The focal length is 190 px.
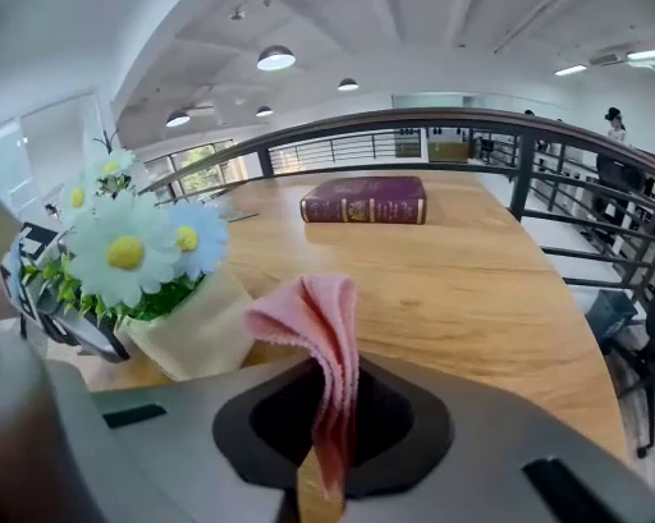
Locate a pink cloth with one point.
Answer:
(320, 334)

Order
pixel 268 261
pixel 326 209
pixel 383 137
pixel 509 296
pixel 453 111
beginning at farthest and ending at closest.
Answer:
pixel 383 137, pixel 453 111, pixel 326 209, pixel 268 261, pixel 509 296

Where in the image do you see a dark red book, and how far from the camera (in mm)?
(363, 201), 307 mm

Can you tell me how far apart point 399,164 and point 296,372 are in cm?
84.7

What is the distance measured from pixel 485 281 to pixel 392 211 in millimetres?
175

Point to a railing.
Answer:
(545, 140)

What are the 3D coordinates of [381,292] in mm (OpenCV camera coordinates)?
(56, 32, 193)

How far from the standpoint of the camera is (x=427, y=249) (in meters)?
0.236

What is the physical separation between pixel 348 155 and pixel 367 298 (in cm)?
593.4

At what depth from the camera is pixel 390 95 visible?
4100 mm

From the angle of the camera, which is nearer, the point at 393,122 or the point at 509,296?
the point at 509,296

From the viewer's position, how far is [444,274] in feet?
0.638

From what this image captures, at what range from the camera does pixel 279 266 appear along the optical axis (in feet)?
0.866

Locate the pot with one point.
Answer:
(192,334)

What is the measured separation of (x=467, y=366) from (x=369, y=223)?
0.257 m

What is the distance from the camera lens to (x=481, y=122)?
1.575ft

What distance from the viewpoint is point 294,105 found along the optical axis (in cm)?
467.1

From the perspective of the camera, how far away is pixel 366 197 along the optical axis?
309 millimetres

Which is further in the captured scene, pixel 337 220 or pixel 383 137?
pixel 383 137

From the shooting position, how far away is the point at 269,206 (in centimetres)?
50.3

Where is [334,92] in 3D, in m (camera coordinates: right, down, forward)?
(0.126, -4.601, 4.255)
